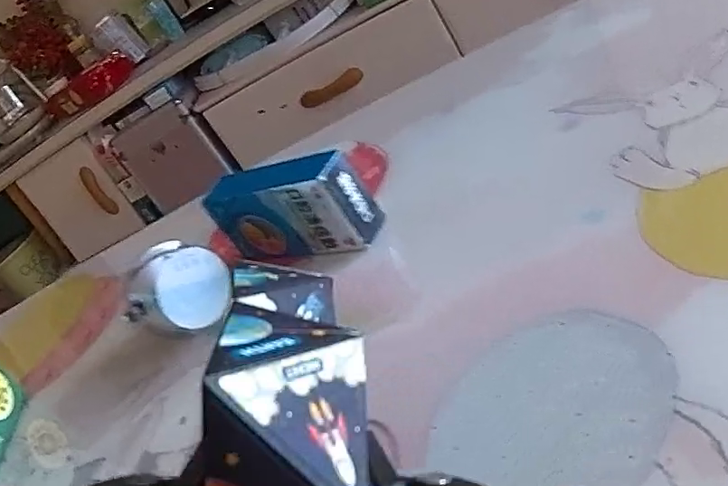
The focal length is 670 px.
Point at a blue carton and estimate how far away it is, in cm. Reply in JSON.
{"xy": [303, 207], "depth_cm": 35.9}
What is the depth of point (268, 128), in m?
1.418
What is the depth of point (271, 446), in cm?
10.0
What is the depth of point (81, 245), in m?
1.677
